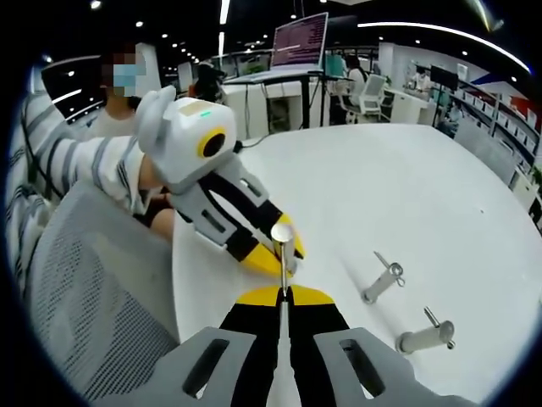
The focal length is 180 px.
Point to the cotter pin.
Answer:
[284, 272]

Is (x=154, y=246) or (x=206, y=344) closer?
(x=206, y=344)

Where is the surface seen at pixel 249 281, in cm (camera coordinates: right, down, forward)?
(-3.2, 7.9, 17.8)

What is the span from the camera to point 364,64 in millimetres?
3671

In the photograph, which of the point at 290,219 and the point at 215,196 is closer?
the point at 290,219

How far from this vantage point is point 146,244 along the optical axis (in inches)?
7.18

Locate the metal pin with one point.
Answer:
(284,236)

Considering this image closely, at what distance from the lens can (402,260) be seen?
17.7 cm

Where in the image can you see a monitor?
[299,39]

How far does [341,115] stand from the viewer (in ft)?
6.677

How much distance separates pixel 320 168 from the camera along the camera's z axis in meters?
0.327

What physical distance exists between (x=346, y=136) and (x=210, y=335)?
0.504m

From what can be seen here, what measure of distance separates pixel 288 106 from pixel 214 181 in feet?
7.234

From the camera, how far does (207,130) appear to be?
0.097 m

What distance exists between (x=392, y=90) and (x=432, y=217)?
3.647 metres

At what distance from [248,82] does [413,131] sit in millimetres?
642

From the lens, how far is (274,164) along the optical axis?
0.344 m

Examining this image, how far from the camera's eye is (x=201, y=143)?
0.324ft

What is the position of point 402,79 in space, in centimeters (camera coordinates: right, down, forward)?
(334.4, -349.1, 307.0)
